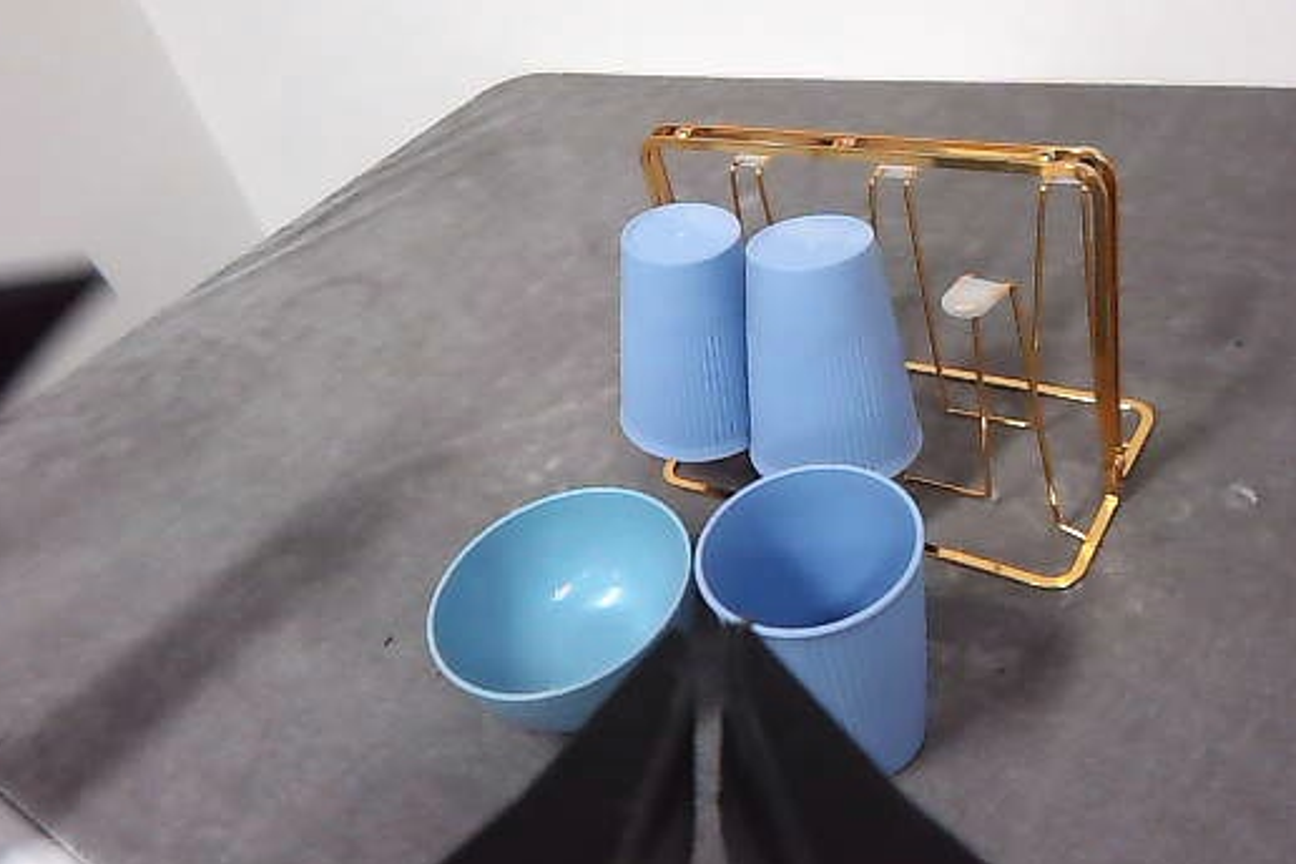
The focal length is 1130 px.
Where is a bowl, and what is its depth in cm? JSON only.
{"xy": [551, 604], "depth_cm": 53.5}
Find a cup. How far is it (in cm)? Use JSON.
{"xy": [810, 558], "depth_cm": 44.7}
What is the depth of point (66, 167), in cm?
149.9
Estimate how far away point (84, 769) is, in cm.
55.5
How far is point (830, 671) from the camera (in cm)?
38.5
